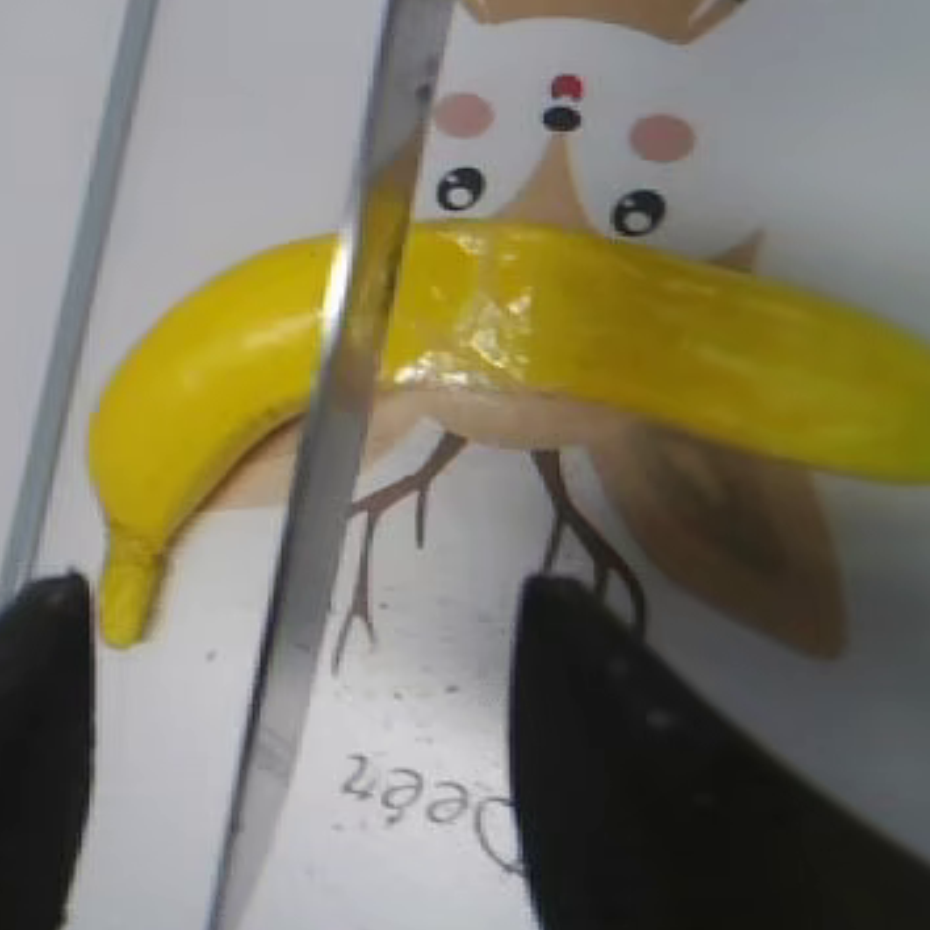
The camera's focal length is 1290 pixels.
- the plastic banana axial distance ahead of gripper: 121 millimeters
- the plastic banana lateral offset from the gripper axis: Right 88 millimeters
